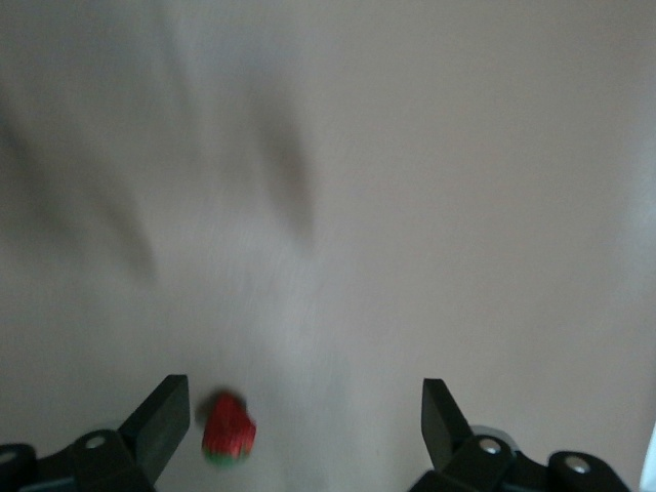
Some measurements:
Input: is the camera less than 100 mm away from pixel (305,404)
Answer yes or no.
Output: No
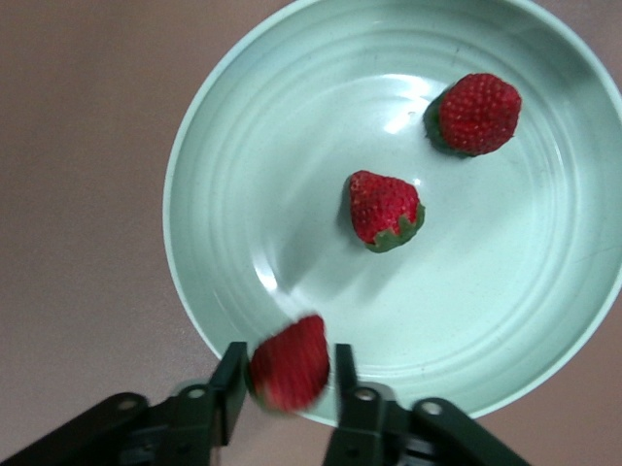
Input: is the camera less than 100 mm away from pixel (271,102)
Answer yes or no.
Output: No
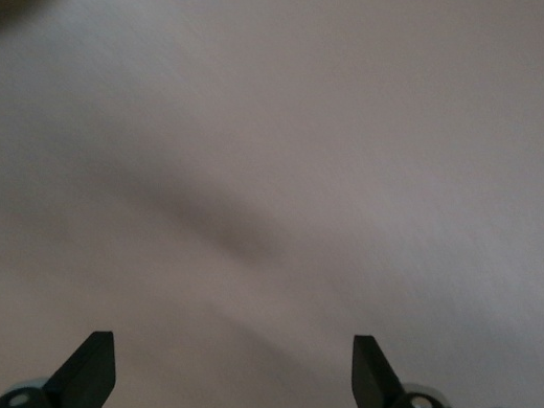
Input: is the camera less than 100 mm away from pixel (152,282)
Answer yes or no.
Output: No
